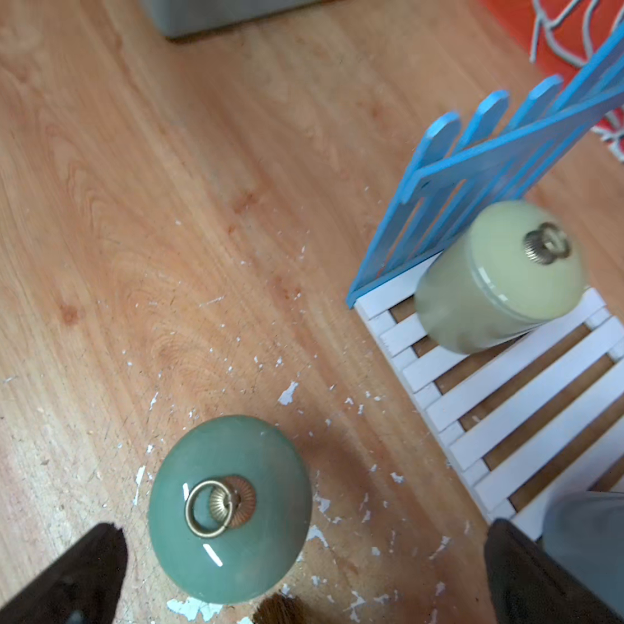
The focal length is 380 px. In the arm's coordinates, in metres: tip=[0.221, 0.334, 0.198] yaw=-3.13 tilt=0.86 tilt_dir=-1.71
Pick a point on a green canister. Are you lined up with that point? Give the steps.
Green canister: pixel (229, 508)
Spot straight below the gripper: (270, 517)
Offset right in the picture ≈ -0.020 m
Offset up in the picture ≈ 0.003 m
Picture right, in the arm's axes = (cos(yaw), sin(yaw)) = (cos(-3.13), sin(-3.13)) = (-1.000, -0.012)
Picture up, in the arm's axes = (-sin(yaw), cos(yaw)) = (0.012, -1.000)
Move = offset right · picture right + offset up · picture up = -0.020 · (-1.000, -0.012) + 0.003 · (0.012, -1.000) = (0.020, -0.003) m
New position = tip + move = (0.221, 0.334) + (0.020, -0.003) = (0.241, 0.331) m
Distance to move = √(0.020² + (-0.003)²) = 0.02022 m
Lined up (within 0.02 m)? 0.02022 ≥ 0.02, so no
